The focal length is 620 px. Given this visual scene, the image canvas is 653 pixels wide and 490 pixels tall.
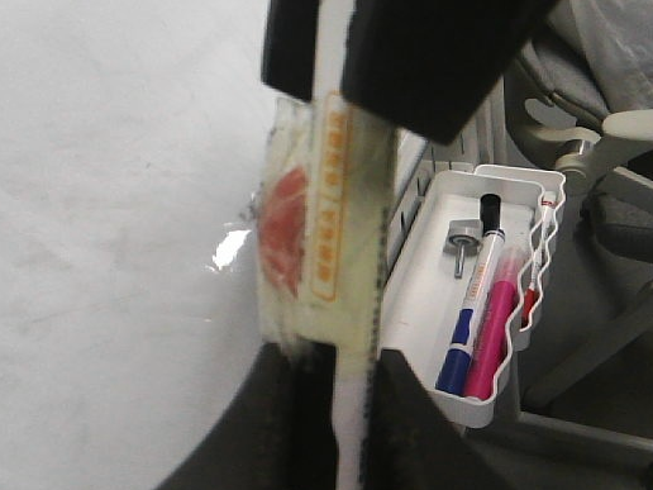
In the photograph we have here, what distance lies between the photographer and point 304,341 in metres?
0.096

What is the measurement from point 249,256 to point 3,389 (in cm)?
8.2

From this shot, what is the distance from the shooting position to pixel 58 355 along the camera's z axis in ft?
0.553

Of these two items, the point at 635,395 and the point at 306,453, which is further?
the point at 635,395

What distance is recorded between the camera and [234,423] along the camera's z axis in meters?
0.087

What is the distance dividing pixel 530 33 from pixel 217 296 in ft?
0.459

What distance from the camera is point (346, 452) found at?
0.321 ft

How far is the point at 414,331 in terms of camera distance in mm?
432

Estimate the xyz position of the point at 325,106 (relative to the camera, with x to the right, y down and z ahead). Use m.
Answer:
(0.000, -0.019, 0.086)

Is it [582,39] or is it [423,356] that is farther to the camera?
[582,39]

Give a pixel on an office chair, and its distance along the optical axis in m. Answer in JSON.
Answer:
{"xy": [651, 191], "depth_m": 0.688}

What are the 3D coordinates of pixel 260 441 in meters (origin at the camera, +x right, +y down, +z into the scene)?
(-0.009, 0.025, 0.083)

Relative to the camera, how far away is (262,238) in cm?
11.2

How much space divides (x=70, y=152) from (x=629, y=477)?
113.6 centimetres

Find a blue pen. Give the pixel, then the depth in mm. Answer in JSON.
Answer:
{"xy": [465, 331], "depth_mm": 409}

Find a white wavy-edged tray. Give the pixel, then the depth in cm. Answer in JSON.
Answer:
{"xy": [429, 317], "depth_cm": 43.7}

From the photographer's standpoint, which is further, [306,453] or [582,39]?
[582,39]

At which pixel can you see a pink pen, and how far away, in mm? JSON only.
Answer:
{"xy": [494, 331], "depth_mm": 401}

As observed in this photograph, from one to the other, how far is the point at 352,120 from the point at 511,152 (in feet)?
2.302

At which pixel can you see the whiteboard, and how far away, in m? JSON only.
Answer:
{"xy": [53, 218], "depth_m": 0.182}

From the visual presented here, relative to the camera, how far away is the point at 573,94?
2.435ft

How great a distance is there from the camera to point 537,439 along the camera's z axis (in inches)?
44.68
